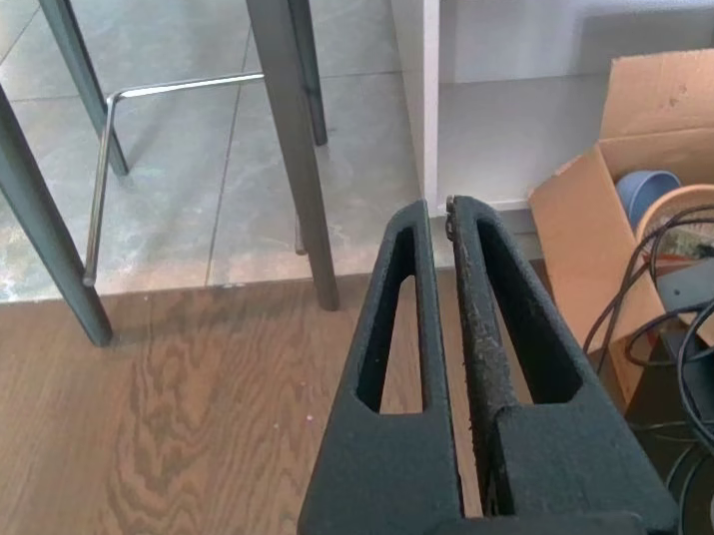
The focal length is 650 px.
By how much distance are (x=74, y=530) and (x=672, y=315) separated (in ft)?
2.388

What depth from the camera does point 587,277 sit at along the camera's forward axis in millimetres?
751

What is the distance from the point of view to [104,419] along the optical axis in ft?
2.953

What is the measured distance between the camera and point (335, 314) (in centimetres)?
98.0

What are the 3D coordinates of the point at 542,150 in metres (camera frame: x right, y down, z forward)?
(0.297, -0.188, 1.012)

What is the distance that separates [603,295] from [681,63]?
308 mm

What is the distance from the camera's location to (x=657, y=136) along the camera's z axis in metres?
0.837

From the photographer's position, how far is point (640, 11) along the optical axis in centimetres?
106.2

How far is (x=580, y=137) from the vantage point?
3.370ft

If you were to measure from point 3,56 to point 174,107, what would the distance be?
20.71 inches

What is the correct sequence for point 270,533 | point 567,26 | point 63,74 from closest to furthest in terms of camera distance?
point 270,533
point 567,26
point 63,74

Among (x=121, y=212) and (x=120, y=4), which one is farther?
(x=120, y=4)

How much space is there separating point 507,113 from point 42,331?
32.32 inches

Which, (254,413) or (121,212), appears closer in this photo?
(254,413)

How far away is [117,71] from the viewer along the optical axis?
1.496 m

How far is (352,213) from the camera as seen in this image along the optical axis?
44.47 inches

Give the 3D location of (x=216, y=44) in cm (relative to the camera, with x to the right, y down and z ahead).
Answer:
(-33.7, -53.7, 154.7)

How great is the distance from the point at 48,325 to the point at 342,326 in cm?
44.8

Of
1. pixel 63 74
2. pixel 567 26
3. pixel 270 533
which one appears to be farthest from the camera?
pixel 63 74

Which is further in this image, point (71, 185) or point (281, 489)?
point (71, 185)

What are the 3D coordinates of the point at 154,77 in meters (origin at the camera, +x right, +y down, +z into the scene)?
(-0.458, -0.432, 1.469)

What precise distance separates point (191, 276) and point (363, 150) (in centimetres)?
41.3

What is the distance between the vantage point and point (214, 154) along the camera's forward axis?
1.259 metres
